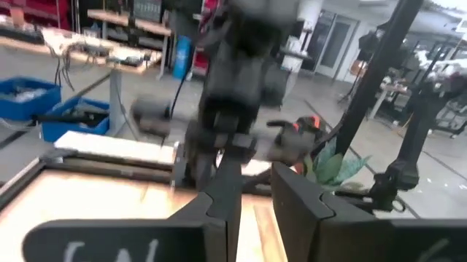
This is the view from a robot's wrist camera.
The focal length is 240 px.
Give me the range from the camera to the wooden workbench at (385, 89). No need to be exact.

481 centimetres

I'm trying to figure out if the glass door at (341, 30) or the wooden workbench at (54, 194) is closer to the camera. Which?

the wooden workbench

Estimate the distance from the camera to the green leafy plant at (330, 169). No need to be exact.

53 centimetres

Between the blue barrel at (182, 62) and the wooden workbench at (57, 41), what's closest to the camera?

the wooden workbench

